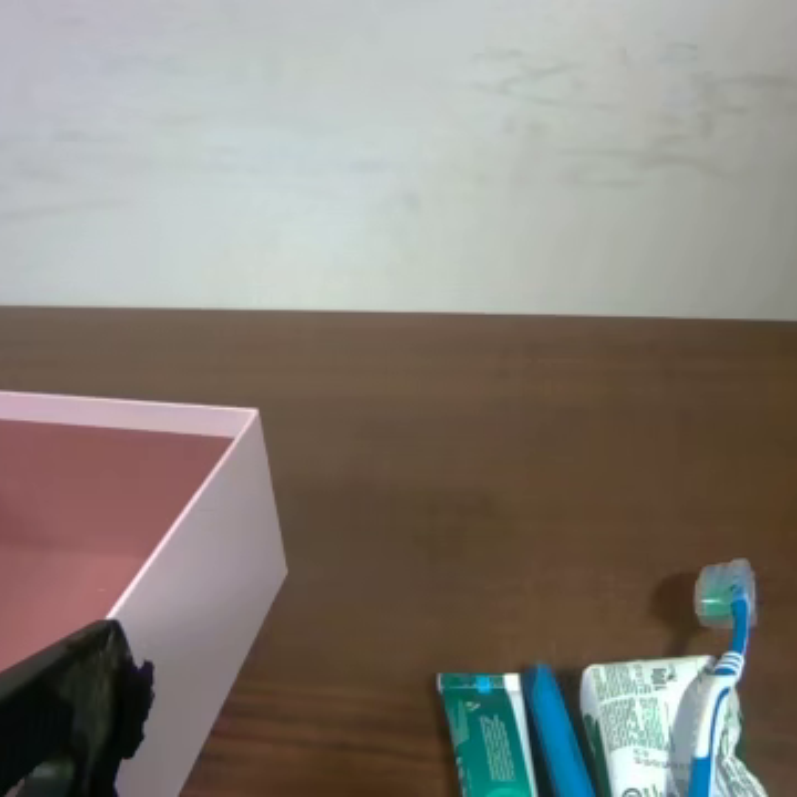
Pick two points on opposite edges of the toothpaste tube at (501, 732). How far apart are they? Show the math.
Real size ≈ 2.7 cm
Edges: (453, 740), (528, 729)
Size in pixels = √((528 - 453)² + (740 - 729)²) = 76 px
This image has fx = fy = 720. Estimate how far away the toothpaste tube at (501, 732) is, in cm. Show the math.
Distance = focal length · real size / size in pixels = 720 · 2.7 / 76 = 25.6 cm
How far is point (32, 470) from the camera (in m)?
0.345
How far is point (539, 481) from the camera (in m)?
0.416
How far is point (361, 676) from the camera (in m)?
0.296
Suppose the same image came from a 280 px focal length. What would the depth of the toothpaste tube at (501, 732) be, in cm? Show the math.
Distance = focal length · real size / size in pixels = 280 · 2.7 / 76 = 9.9 cm
